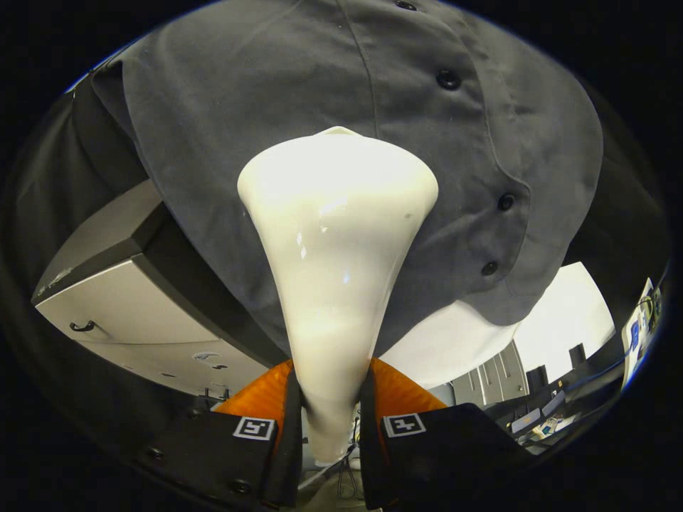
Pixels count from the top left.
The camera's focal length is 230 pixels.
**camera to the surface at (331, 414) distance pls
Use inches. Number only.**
3.8

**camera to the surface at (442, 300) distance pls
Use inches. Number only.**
7.9

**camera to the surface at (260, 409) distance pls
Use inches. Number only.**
2.9

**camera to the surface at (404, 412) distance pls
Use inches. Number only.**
2.9

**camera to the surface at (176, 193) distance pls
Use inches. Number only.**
4.7

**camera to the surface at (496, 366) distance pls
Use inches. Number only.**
21.9

